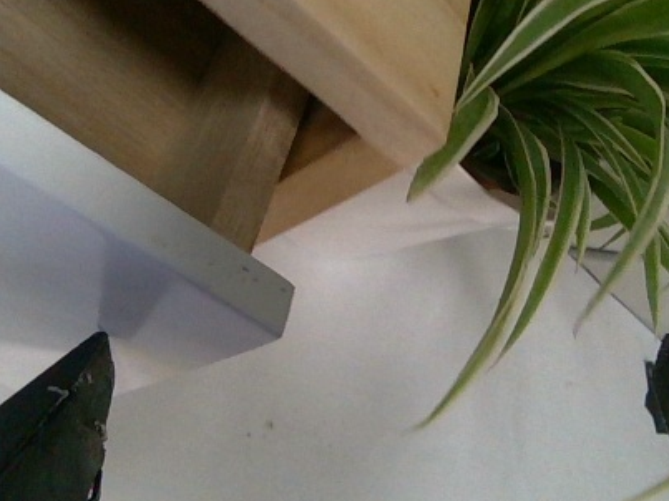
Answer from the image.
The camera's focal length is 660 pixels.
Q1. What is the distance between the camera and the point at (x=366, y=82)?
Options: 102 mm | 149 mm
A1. 102 mm

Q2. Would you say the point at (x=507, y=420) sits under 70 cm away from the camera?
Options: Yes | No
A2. Yes

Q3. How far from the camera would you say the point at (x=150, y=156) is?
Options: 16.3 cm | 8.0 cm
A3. 16.3 cm

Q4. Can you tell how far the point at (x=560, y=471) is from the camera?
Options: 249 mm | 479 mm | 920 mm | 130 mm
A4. 479 mm

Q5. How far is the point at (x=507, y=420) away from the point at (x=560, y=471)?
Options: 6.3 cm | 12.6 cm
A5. 6.3 cm

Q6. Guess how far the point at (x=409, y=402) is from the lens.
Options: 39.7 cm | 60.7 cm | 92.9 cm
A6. 39.7 cm

